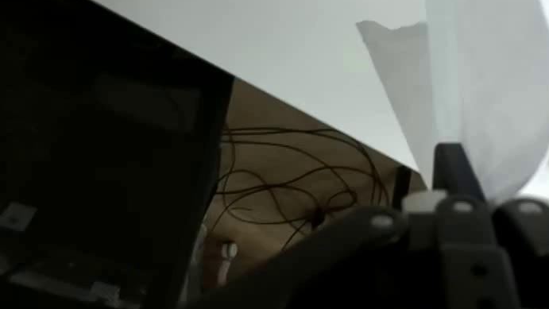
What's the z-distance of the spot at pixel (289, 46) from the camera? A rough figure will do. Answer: 61 centimetres
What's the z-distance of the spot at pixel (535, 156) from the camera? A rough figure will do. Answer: 14 centimetres
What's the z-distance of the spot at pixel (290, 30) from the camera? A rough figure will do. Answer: 59 centimetres
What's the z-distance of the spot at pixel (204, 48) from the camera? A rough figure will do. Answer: 65 centimetres
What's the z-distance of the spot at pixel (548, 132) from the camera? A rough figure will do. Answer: 14 centimetres
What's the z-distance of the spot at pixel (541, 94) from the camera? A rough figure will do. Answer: 14 centimetres
